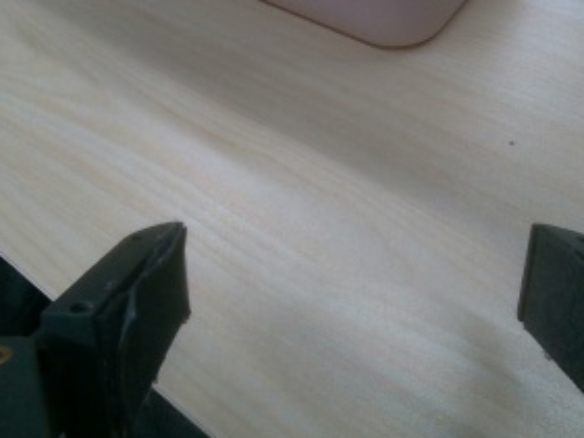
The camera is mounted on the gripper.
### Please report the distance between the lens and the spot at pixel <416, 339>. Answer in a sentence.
The distance from the camera to the spot at pixel <416, 339> comes out to 11.9 cm.

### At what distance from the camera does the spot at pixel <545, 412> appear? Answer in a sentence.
Looking through the camera, the spot at pixel <545, 412> is about 10.7 cm away.

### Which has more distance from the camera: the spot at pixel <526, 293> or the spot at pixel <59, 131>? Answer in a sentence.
Between the spot at pixel <59, 131> and the spot at pixel <526, 293>, the greater distance from the camera belongs to the spot at pixel <59, 131>.

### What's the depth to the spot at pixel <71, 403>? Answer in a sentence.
The camera is separated from the spot at pixel <71, 403> by 6.6 cm.

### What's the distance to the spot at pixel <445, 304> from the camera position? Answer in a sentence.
The spot at pixel <445, 304> is at a depth of 12.2 cm.

